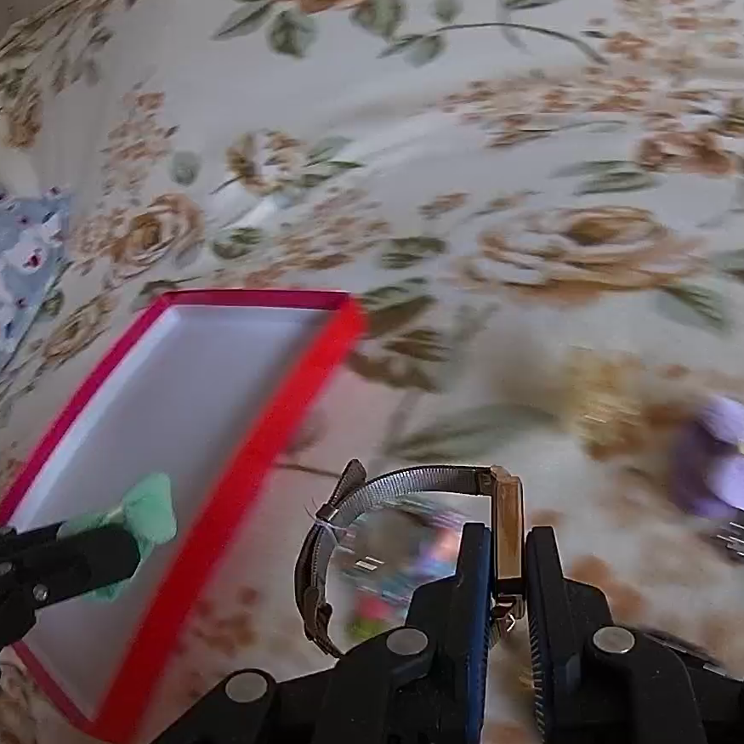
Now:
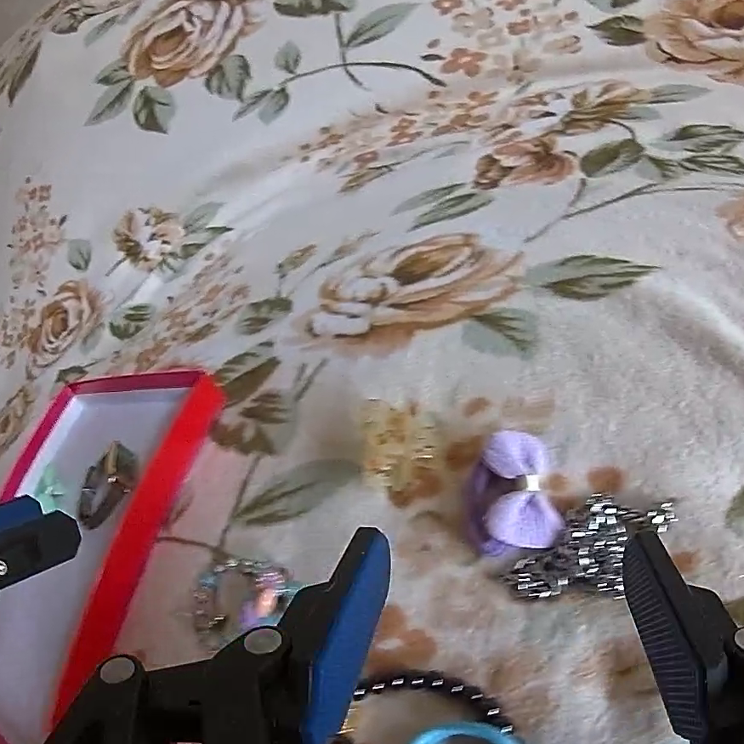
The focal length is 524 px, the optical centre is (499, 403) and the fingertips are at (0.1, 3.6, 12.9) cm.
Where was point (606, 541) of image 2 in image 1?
out of view
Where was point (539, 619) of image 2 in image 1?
out of view
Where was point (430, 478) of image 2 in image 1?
[631, 435]
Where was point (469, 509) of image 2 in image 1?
[679, 468]
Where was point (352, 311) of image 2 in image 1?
[523, 262]
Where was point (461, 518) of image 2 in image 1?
[668, 476]
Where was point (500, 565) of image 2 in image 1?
[710, 525]
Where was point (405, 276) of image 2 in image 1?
[580, 238]
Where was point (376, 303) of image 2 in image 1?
[550, 259]
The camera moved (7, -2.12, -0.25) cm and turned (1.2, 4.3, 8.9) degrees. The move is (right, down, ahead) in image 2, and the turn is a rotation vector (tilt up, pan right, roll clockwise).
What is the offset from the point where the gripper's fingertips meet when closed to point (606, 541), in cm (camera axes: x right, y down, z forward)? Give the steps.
Match in image 1: out of view, so can't triangulate
Depth ≈ 17.5 cm
Right of the camera ≈ 3.7 cm
Down from the camera ≈ 4.8 cm
Offset = (right, down, depth) - fingertips = (3.7, 4.8, 17.5) - (0.1, 3.6, 12.9) = (3.6, 1.2, 4.6) cm
Between the fingers? no
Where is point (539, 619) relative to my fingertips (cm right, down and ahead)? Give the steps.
Match in image 1: out of view, so can't triangulate
Depth ≈ 16.4 cm
Right of the camera ≈ 1.3 cm
Down from the camera ≈ 7.2 cm
Offset = (right, down, depth) - fingertips = (1.3, 7.2, 16.4) - (0.1, 3.6, 12.9) = (1.2, 3.6, 3.5) cm
Between the fingers? no
